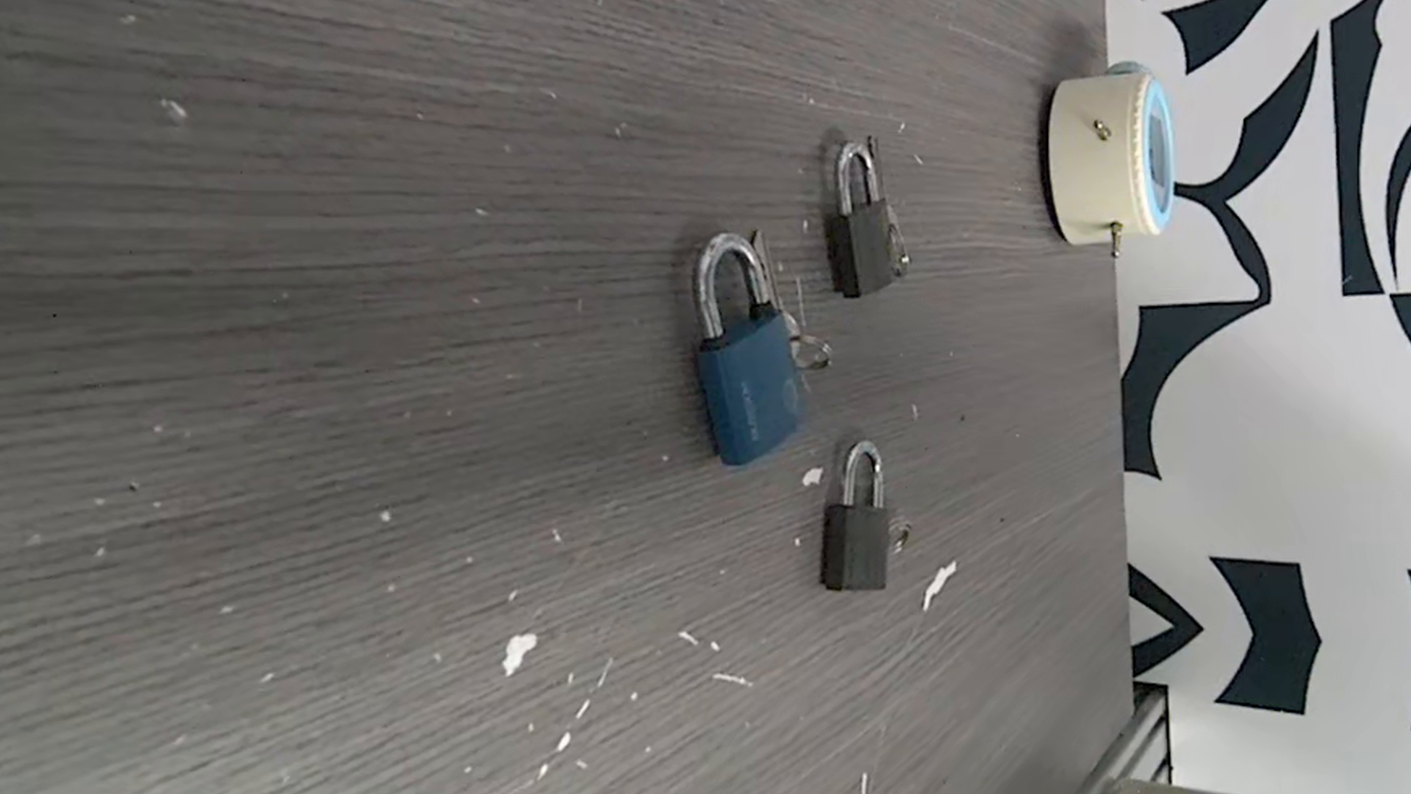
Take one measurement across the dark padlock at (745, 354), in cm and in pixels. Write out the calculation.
Real span ≈ 6.5 cm
Edges: (725, 232), (762, 455)
Span in pixels = √((762 − 725)² + (455 − 232)²) = 226 px
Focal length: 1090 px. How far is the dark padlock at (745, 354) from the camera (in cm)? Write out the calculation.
Distance from the camera = focal length × real span ÷ span in pixels = 1090 × 6.5 ÷ 226 = 31.3 cm
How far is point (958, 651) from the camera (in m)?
0.485
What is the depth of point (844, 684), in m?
0.400
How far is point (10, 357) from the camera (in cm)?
17.3
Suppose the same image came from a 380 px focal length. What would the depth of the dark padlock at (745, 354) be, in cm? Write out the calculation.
Distance from the camera = focal length × real span ÷ span in pixels = 380 × 6.5 ÷ 226 = 10.9 cm
